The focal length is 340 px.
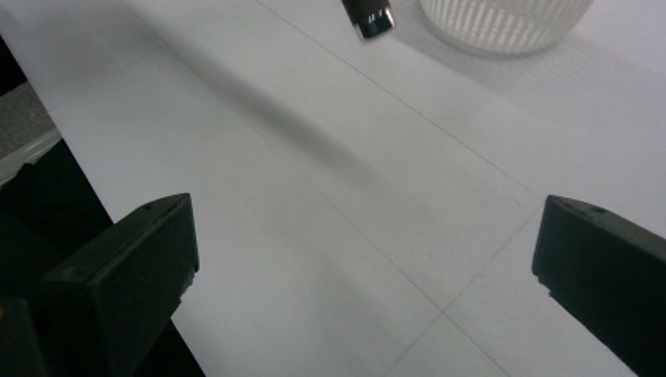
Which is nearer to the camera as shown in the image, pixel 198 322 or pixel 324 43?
pixel 198 322

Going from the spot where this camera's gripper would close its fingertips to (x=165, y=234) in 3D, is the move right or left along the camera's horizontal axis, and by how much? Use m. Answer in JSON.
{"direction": "left", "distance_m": 0.047}

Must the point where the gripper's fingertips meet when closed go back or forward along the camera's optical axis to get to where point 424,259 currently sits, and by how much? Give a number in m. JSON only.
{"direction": "forward", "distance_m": 0.077}

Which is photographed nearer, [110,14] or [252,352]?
[252,352]

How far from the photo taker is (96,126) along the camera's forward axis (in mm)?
256

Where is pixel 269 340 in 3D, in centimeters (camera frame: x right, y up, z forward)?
(-3.2, -7.8, 17.5)

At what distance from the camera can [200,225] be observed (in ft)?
0.69

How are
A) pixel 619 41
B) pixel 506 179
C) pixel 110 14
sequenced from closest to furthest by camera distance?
pixel 506 179 → pixel 619 41 → pixel 110 14

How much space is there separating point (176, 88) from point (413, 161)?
0.634 ft

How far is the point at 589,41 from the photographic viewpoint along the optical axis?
0.26 metres

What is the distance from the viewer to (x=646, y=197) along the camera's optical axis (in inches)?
7.76

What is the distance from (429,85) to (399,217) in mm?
110

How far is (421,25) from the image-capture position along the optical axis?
285 mm

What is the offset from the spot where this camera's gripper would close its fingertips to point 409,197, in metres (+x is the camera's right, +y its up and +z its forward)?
(0.038, 0.003, 0.096)

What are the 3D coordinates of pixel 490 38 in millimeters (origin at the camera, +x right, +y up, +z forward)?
(116, 110, 246)

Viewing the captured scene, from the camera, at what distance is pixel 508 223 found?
196 mm

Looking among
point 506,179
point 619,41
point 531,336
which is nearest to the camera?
point 531,336

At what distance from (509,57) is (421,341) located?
0.22 meters

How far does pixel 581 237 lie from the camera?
73 millimetres

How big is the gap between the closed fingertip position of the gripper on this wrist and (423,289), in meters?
0.09

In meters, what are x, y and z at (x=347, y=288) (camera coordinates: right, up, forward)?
(0.009, -0.054, 0.185)

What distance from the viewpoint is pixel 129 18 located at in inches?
12.58

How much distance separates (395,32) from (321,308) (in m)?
0.23

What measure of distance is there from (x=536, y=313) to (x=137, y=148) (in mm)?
270

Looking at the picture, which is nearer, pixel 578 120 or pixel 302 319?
pixel 302 319

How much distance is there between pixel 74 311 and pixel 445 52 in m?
0.28

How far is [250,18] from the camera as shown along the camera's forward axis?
307 millimetres
